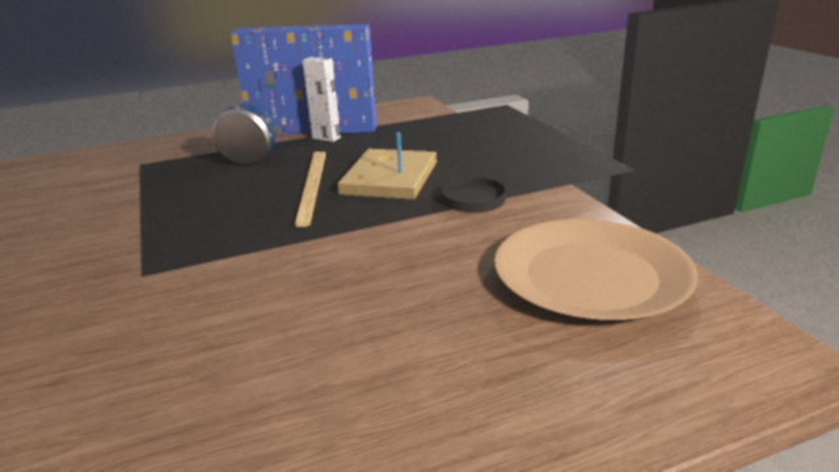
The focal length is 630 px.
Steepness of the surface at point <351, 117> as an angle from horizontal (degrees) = 90
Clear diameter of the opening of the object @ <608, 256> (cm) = 18.2
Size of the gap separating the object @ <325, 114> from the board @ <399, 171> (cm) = 10.4
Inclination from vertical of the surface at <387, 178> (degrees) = 89
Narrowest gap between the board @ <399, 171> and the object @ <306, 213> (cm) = 3.0
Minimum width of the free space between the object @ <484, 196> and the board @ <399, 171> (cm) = 3.4
